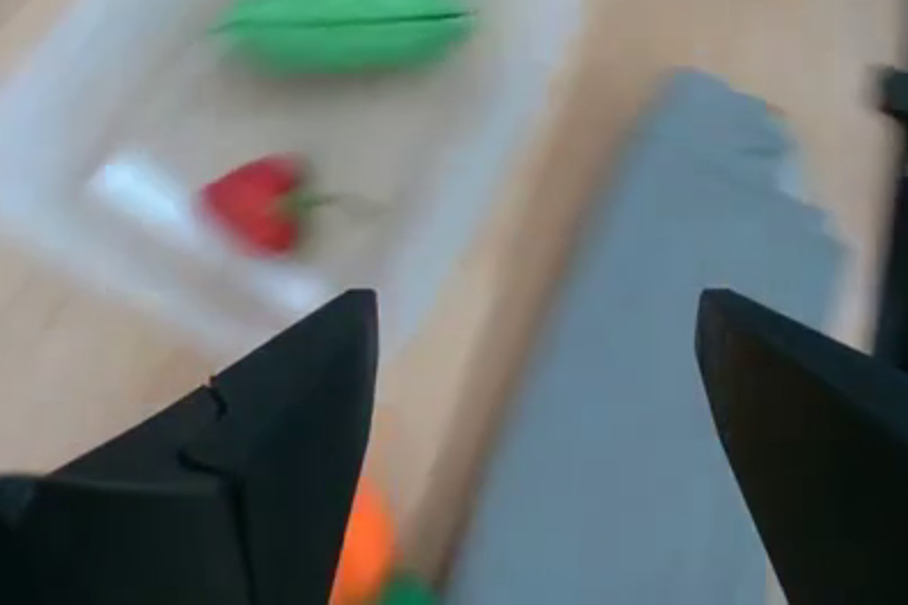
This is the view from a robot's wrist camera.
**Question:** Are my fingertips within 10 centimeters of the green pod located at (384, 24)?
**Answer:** no

